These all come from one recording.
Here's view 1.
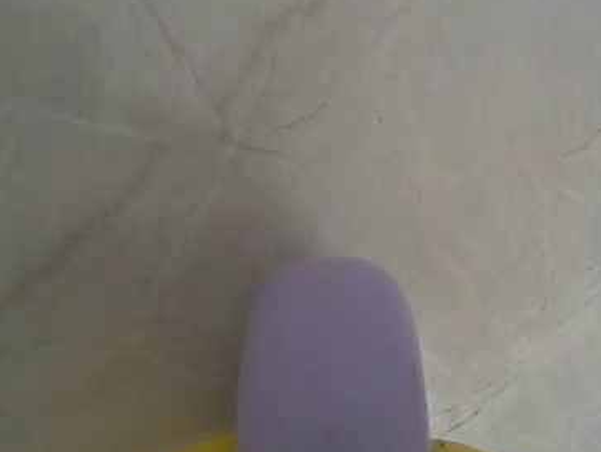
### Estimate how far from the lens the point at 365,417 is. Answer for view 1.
6.0 centimetres.

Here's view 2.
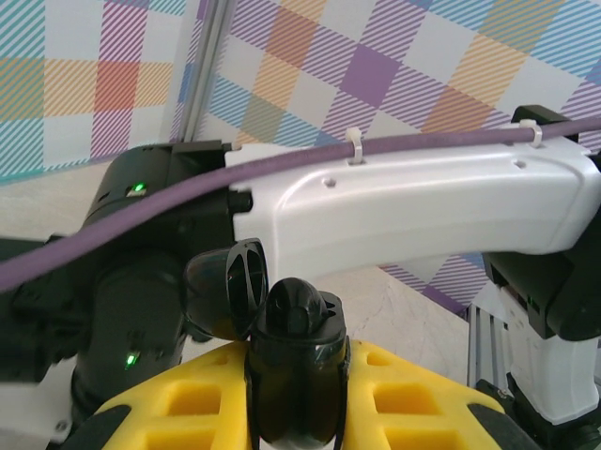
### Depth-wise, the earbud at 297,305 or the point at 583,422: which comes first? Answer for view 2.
The earbud at 297,305.

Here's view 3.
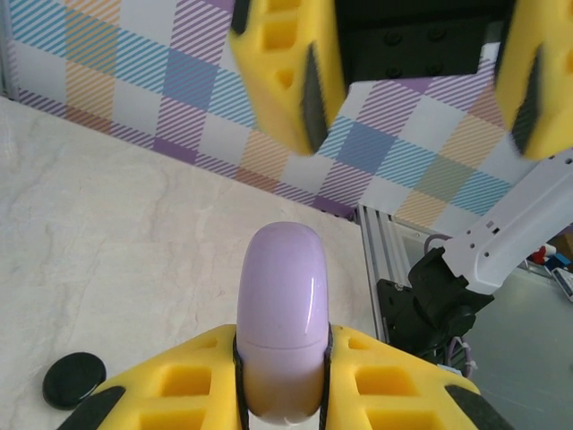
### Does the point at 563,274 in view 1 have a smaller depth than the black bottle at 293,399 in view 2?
No.

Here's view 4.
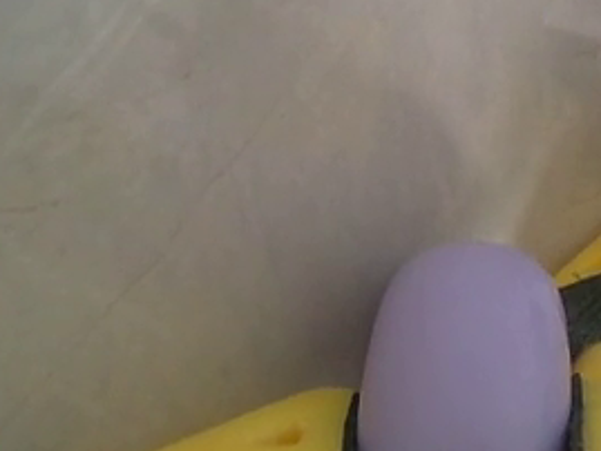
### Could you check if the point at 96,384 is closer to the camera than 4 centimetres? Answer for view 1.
No.

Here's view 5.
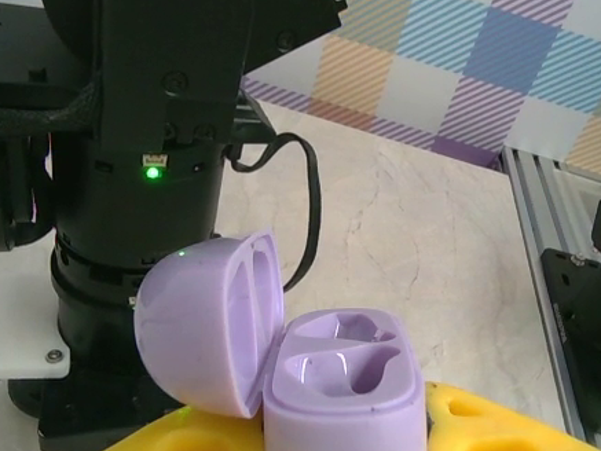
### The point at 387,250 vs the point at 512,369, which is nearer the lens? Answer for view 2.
The point at 387,250.

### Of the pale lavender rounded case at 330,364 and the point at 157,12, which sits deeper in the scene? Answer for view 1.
The point at 157,12.

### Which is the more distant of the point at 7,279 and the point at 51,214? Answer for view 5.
The point at 7,279.

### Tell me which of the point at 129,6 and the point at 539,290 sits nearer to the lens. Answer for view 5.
The point at 129,6.

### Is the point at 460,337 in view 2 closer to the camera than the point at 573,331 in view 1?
No.

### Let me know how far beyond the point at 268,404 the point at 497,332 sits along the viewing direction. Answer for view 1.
6.1 centimetres.

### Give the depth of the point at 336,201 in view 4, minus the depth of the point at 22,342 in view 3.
-23.3 centimetres.

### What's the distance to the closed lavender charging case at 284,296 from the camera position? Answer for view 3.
6.9 centimetres.

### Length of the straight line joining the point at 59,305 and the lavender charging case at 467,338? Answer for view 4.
3.5 centimetres.

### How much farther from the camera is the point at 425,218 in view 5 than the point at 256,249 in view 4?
44.3 centimetres.

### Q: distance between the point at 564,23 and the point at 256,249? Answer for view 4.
5.6 centimetres.

